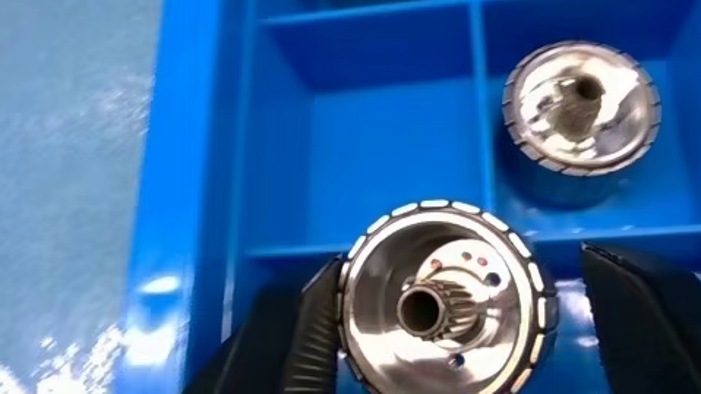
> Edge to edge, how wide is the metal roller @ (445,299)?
3.8 centimetres
